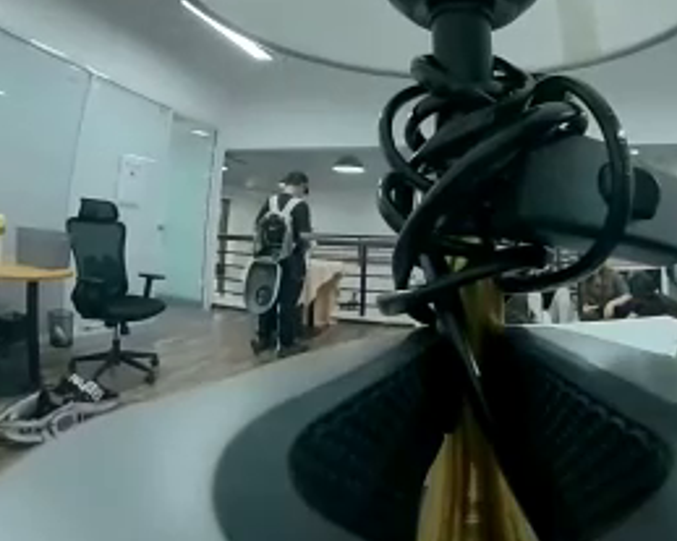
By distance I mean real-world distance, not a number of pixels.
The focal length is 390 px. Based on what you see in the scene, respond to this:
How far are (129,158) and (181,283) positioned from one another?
5.472 ft

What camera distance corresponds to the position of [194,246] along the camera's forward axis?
4881 mm

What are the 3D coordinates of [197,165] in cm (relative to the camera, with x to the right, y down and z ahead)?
(-172.6, -116.9, 473.0)

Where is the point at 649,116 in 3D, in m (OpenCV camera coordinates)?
(3.459, -1.574, 3.280)

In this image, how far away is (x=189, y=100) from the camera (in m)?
4.24

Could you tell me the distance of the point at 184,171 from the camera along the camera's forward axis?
4649 mm

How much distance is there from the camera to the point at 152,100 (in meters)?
3.80

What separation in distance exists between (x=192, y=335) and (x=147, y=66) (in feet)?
8.53

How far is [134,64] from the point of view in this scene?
3.47 meters

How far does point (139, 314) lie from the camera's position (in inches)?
106.59

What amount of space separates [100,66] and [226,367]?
8.978ft

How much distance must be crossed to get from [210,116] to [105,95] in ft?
4.87

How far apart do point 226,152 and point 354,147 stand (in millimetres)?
1822

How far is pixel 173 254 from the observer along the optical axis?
4.79 m

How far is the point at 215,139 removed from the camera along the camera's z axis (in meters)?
4.83

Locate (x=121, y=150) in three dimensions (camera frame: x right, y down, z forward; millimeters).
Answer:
(-2096, -1005, 3617)

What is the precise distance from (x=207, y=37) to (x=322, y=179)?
2.39 meters

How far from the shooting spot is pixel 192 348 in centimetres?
346.4
